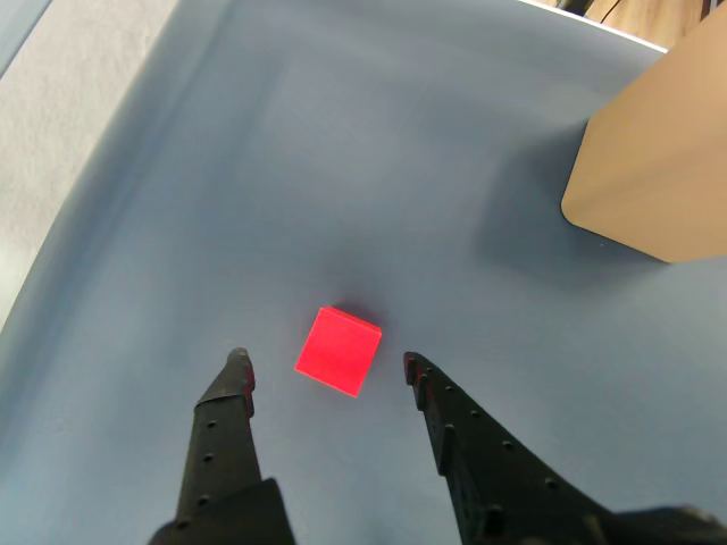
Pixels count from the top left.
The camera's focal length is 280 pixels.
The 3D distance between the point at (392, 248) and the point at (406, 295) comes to 34 millimeters.
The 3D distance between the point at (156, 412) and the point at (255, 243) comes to 131 millimeters.
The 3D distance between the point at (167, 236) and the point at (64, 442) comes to 157 millimeters.
